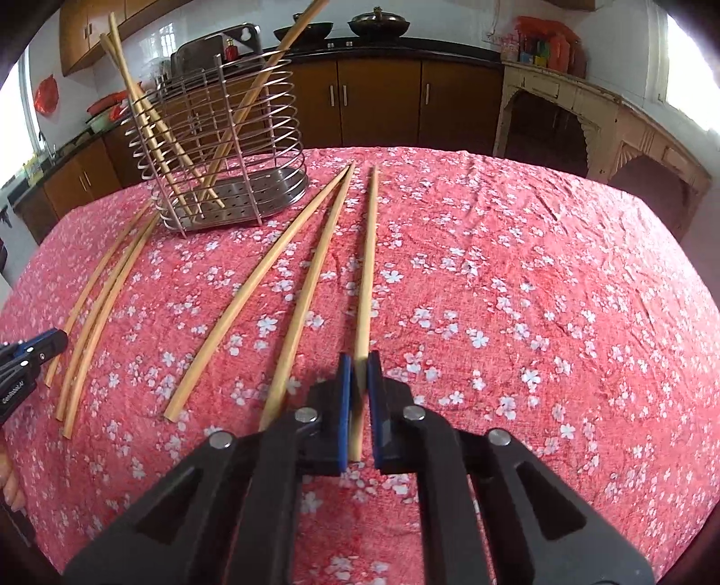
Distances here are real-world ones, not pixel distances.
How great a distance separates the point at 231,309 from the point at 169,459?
0.092m

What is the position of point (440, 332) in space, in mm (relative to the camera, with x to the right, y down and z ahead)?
(43, 20, 140)

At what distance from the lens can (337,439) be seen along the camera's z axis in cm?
7.2

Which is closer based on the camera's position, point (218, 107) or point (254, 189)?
point (254, 189)

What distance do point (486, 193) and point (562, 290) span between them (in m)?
0.126

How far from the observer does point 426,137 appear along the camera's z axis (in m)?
1.178

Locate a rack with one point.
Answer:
(258,196)

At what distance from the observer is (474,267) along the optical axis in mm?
171

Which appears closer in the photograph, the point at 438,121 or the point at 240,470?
the point at 240,470

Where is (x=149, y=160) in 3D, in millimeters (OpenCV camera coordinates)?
(-166, -105, 153)

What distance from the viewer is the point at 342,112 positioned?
108.6cm

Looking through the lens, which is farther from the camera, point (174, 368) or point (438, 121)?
point (438, 121)

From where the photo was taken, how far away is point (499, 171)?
27.3 cm

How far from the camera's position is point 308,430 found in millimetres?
73

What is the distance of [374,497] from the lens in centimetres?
8.9

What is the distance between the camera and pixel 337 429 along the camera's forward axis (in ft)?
0.247

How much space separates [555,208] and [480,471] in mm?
278

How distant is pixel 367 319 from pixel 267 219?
0.424ft
